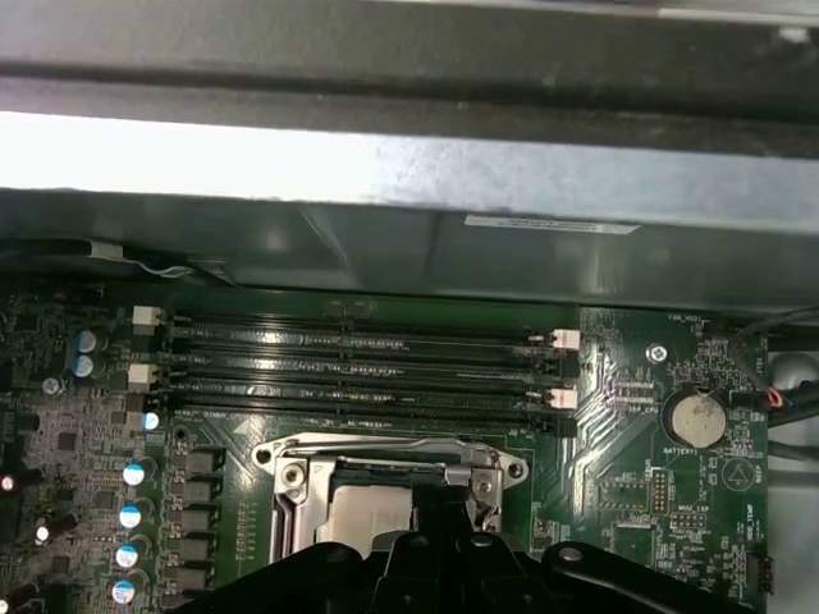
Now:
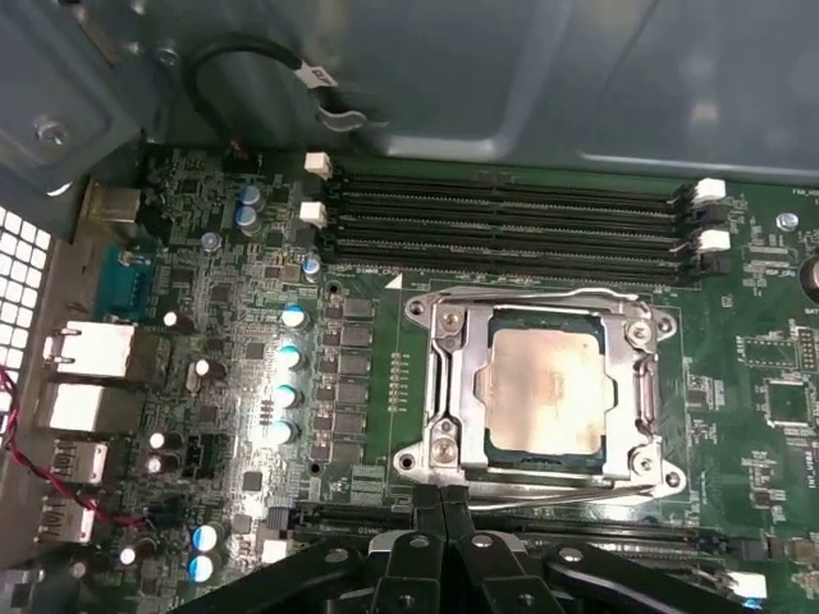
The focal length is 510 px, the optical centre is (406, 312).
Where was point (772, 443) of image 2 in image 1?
hidden
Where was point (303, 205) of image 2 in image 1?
[132, 367]
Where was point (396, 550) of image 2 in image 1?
on the gripper
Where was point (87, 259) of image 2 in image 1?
out of view
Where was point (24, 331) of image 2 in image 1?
out of view
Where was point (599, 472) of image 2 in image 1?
out of view
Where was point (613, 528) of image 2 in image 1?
out of view
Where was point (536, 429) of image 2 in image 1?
hidden
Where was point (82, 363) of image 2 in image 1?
out of view
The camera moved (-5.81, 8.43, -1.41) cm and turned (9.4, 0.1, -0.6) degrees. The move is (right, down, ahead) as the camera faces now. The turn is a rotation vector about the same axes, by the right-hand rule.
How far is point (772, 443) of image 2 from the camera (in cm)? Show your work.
Same point in image 1: hidden, so can't triangulate
Depth: about 18.2 cm
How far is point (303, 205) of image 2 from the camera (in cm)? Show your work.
Same point in image 1: (132, 367)
Lens distortion: small
Corrected for the turn = (132, 367) rotated by (-9.4, -0.1, 0.6) degrees = (121, 451)
Parallax in y = 451 - 205 = 246 px
Pixels from centre = 451 - 312 = 139 px
Depth = (focal length * move down - pixels from centre * move ahead) / parallax = (510 * 8.43 - 139 * (-1.41)) / 246 = (4299.3 - (-195.99)) / 246 = 4495.29 / 246 = 18.3 cm
